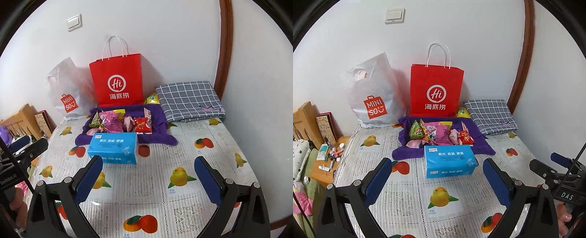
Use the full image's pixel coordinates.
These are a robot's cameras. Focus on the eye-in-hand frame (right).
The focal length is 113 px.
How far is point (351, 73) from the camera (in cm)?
29.0
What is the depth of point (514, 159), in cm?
39.8
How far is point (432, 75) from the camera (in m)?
0.42
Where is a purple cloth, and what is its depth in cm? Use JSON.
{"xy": [403, 152], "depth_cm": 35.1}
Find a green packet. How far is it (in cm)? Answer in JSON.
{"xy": [416, 130], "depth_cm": 40.3}
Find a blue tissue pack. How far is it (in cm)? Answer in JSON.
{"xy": [449, 161], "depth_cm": 30.7}
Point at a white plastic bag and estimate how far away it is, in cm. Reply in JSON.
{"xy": [373, 95], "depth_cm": 37.6}
